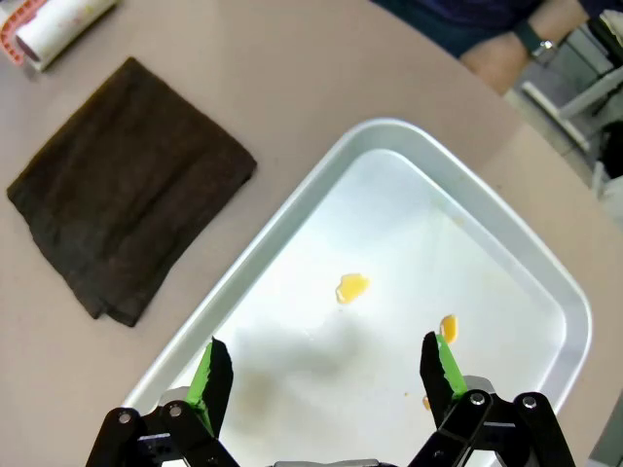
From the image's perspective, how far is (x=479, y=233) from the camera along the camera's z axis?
278 millimetres

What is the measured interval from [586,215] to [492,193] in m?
0.16

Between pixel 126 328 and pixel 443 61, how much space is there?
1.217 ft

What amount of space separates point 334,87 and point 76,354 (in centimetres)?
30.3

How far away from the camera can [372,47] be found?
298 millimetres

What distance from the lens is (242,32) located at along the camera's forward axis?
283mm

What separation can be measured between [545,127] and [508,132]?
112.6cm

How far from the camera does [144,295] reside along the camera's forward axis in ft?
0.75

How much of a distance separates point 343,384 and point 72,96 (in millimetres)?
337

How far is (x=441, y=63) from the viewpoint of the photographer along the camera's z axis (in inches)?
12.09

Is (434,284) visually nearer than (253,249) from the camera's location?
No

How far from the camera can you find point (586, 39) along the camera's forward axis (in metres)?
1.26

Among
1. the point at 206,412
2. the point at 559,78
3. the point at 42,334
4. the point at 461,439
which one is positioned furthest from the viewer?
the point at 559,78

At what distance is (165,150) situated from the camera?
250 millimetres

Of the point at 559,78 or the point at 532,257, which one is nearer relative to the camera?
the point at 532,257

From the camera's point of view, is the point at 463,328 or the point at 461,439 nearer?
the point at 461,439

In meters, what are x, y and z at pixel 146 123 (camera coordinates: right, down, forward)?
(-0.132, -0.094, 0.252)

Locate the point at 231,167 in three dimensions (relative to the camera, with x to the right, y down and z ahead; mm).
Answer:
(-59, -54, 253)

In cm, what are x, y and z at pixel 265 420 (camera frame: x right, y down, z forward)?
(-3.3, 12.9, 23.0)

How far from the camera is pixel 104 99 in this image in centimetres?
25.1

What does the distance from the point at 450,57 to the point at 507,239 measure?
0.19m

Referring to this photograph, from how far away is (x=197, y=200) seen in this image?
0.25m

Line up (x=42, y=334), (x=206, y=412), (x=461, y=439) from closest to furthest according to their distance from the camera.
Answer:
1. (x=461, y=439)
2. (x=206, y=412)
3. (x=42, y=334)
